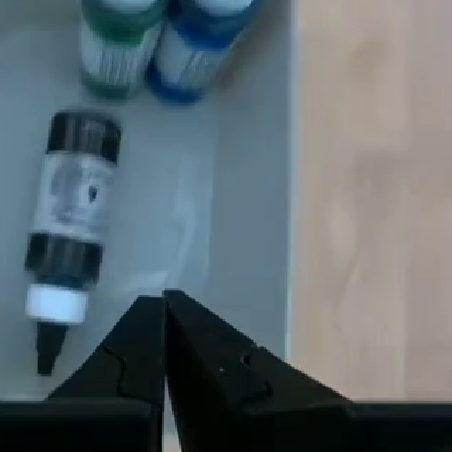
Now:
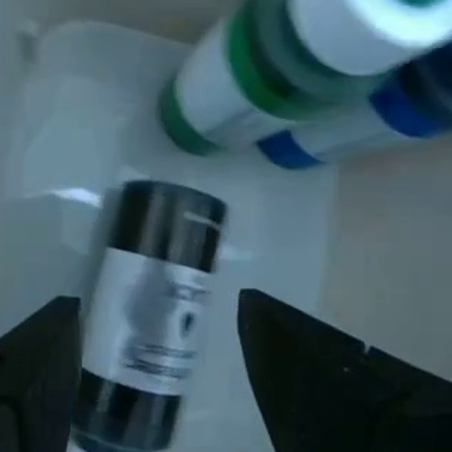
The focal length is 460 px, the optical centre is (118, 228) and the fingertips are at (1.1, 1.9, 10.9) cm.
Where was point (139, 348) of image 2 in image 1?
[60, 208]
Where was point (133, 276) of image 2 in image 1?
[56, 166]
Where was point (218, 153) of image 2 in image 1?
[123, 97]
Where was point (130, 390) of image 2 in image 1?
[59, 236]
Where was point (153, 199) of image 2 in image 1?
[69, 121]
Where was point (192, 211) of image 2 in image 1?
[91, 124]
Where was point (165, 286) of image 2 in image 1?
[75, 170]
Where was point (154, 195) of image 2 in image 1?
[70, 118]
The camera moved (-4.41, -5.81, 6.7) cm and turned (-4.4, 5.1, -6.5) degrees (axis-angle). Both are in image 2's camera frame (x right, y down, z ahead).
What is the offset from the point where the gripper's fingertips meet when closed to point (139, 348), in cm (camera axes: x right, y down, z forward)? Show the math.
Same point in image 1: (60, 208)
Lens distortion: small
With the camera's turn undone = (60, 208) rotated by (4.4, -5.1, 6.5) degrees = (22, 163)
Disparity in y = 163 - 348 = -185 px
Pixels from centre = 163 - 228 = -65 px
Depth = (focal length * move down - pixels from centre * move ahead) / disparity = (460 * (-5.81) - (-65) * 6.7) / (-185) = (-2672.6 - (-435.5)) / (-185) = -2237.1 / (-185) = 12.1 cm
Right of the camera = (x - centre x) * depth / focal length = (139 - 118) * 12.1 / 460 = 0.6 cm
Down from the camera = (y - centre y) * depth / focal length = (348 - 228) * 12.1 / 460 = 3.2 cm
From the fingertips = (right, down, depth) - fingertips = (0.6, 3.2, 12.1) - (1.1, 1.9, 10.9) = (-0.5, 1.3, 1.2) cm
Between the fingers? maybe
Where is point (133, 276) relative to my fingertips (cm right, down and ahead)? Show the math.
Same point in image 1: (56, 166)
Lens distortion: small
With the camera's turn undone = (56, 166) rotated by (4.4, -5.1, 6.5) degrees = (22, 119)
Disparity in y = 119 - 276 = -157 px
Pixels from centre = 119 - 228 = -109 px
Depth = (focal length * move down - pixels from centre * move ahead) / disparity = (460 * (-5.81) - (-109) * 6.7) / (-157) = (-2672.6 - (-730.3)) / (-157) = -1942.3 / (-157) = 12.4 cm
Right of the camera = (x - centre x) * depth / focal length = (133 - 118) * 12.4 / 460 = 0.4 cm
Down from the camera = (y - centre y) * depth / focal length = (276 - 228) * 12.4 / 460 = 1.3 cm
From the fingertips = (right, down, depth) - fingertips = (0.4, 1.3, 12.4) - (1.1, 1.9, 10.9) = (-0.7, -0.6, 1.5) cm
Between the fingers? no
